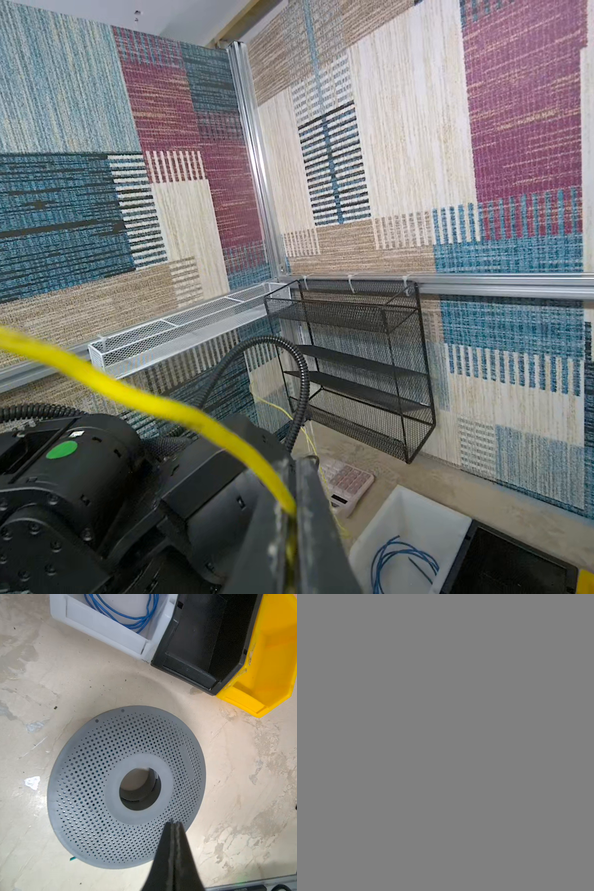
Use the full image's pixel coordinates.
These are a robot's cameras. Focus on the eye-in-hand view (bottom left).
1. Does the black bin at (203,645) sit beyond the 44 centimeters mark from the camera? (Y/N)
N
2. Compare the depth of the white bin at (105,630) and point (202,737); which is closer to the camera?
The white bin at (105,630) is the nearer one.
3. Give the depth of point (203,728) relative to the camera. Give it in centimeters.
Roughly 30.7 centimeters.
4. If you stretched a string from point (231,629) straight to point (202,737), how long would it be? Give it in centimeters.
My estimate is 17.9 centimeters.
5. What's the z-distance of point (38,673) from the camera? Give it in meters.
About 0.235 meters from the camera.
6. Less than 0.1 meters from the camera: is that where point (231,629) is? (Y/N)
N
